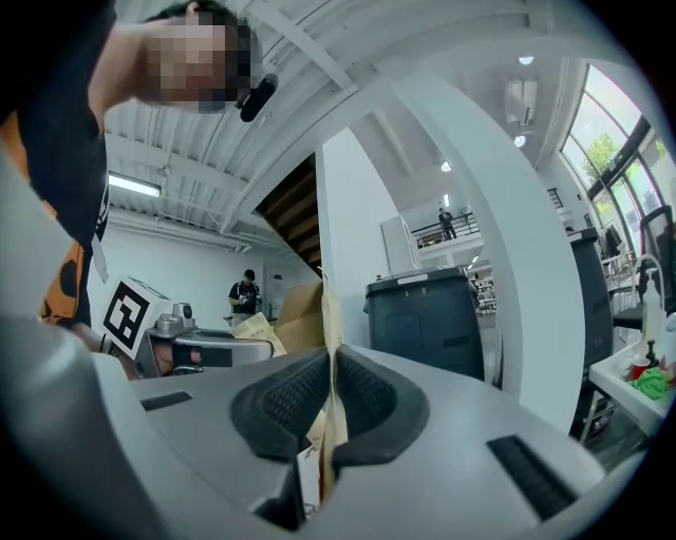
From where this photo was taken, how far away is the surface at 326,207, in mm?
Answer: approx. 1075 millimeters
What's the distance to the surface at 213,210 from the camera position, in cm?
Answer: approx. 218.7 centimeters
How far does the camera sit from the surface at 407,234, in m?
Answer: approx. 1.749 meters
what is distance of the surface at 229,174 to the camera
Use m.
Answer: approx. 1.631 meters
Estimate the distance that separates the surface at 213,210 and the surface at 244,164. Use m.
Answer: approx. 1.193 meters
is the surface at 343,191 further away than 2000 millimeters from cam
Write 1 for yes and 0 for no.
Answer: 0
